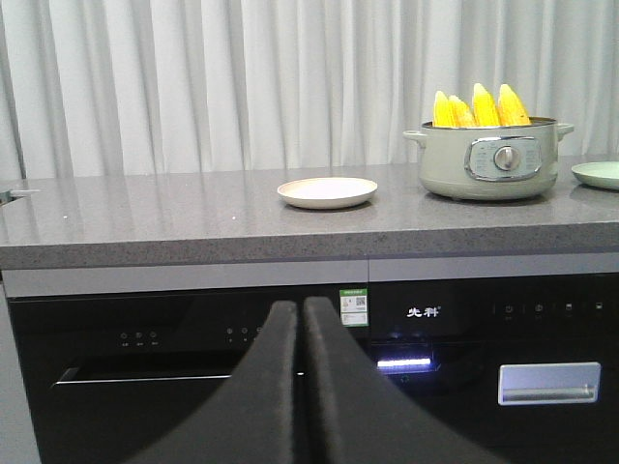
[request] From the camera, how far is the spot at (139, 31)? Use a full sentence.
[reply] Measured from the camera, the spot at (139, 31) is 128.8 centimetres away.
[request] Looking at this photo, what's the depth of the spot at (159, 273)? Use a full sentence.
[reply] The estimated depth of the spot at (159, 273) from the camera is 75.7 centimetres.
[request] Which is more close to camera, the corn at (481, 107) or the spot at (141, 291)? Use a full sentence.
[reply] Comparing the corn at (481, 107) with the spot at (141, 291), the nearer to the camera is the spot at (141, 291).
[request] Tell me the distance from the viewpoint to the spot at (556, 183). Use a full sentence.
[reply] The spot at (556, 183) has a depth from the camera of 96.5 centimetres.
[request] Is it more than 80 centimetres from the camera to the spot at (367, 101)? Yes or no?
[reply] yes
